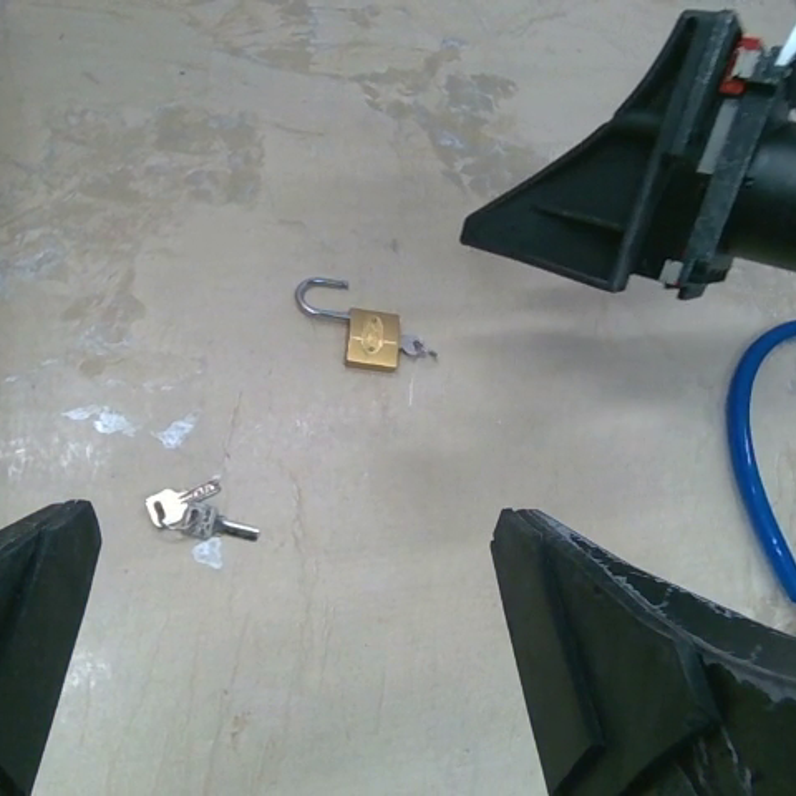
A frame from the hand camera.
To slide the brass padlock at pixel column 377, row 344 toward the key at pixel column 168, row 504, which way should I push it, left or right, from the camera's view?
left
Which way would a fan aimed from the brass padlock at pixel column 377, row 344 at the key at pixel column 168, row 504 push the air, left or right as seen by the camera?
left
